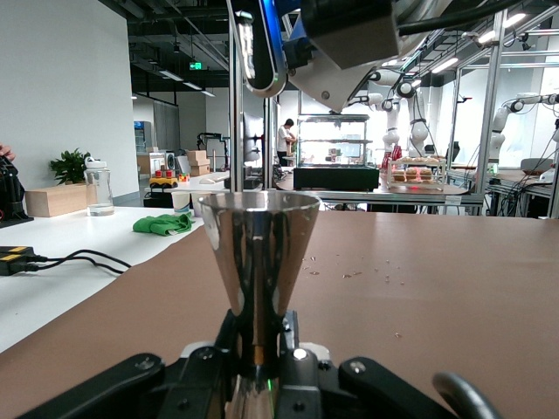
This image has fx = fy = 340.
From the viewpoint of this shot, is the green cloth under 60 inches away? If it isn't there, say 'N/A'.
Yep
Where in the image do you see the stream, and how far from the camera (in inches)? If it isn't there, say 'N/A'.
N/A
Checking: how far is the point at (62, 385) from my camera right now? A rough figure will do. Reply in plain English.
It's 13 inches away.
